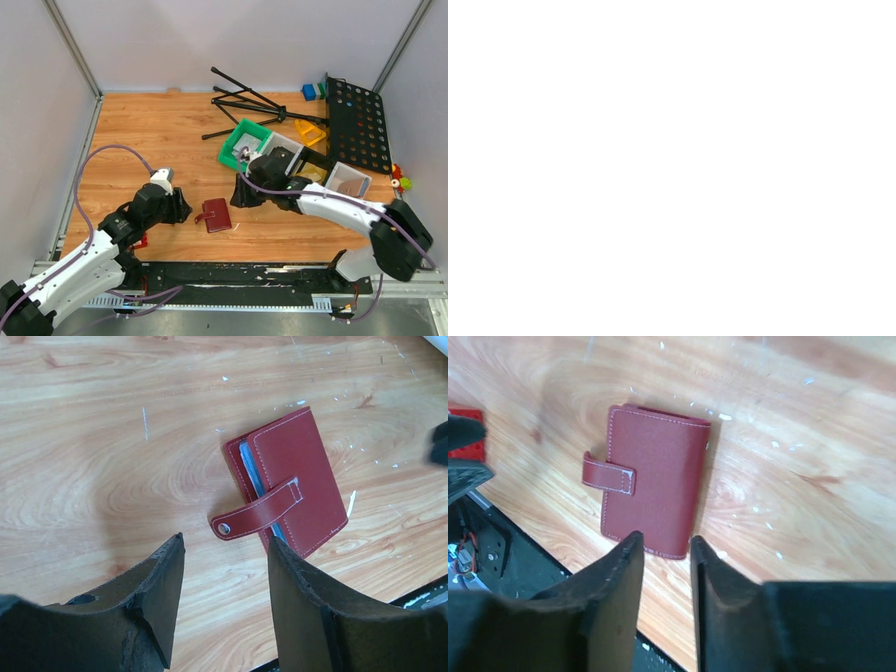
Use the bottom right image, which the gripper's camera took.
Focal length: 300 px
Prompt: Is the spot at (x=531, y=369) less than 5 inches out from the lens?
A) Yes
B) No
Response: B) No

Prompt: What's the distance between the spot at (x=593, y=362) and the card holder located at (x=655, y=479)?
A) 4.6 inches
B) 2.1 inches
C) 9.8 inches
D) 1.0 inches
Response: A) 4.6 inches

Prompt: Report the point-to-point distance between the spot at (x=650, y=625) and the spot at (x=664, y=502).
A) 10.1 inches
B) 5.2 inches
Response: B) 5.2 inches

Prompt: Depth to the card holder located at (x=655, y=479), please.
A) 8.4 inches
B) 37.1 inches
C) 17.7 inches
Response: A) 8.4 inches

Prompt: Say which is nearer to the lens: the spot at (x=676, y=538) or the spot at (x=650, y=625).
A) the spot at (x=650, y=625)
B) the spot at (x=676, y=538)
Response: B) the spot at (x=676, y=538)

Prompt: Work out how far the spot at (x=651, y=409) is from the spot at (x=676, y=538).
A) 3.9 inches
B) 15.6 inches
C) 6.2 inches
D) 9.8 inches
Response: A) 3.9 inches

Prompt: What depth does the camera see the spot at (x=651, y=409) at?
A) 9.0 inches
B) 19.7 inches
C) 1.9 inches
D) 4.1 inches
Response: A) 9.0 inches

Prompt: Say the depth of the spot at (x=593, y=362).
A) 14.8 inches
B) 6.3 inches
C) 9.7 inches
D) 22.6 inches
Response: C) 9.7 inches

